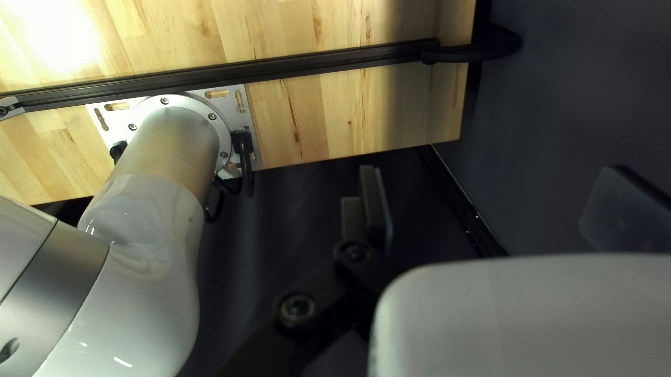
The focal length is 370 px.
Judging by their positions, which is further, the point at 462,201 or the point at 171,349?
the point at 462,201

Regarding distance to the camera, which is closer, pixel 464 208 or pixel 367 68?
pixel 367 68

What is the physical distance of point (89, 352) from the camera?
0.228 metres

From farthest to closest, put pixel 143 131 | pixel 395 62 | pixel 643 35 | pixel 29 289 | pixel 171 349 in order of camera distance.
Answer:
pixel 395 62 → pixel 143 131 → pixel 643 35 → pixel 171 349 → pixel 29 289

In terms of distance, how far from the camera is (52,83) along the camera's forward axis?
0.423 metres

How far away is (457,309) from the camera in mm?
69

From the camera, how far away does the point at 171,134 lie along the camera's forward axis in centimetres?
38.2

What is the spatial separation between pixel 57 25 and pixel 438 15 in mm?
415

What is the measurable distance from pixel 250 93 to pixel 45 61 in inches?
8.72

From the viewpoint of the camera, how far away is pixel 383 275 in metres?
0.094

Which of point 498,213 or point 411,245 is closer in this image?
point 498,213

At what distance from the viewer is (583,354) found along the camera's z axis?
0.198 feet

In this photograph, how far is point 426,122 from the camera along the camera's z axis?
50.9 centimetres

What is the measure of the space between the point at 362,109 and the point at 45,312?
383mm

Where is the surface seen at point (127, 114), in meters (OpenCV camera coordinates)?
(-0.248, -0.086, 0.449)

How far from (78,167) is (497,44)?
1.780 ft

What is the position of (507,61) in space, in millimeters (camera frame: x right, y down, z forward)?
(231, -165, 490)

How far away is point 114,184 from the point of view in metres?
0.321

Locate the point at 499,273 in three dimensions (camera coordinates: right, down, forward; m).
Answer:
(0.034, 0.018, 0.076)

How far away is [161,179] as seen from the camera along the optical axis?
326 millimetres

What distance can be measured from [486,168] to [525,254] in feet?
0.469

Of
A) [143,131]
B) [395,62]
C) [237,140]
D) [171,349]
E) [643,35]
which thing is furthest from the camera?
[237,140]

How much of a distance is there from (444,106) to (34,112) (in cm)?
50.6
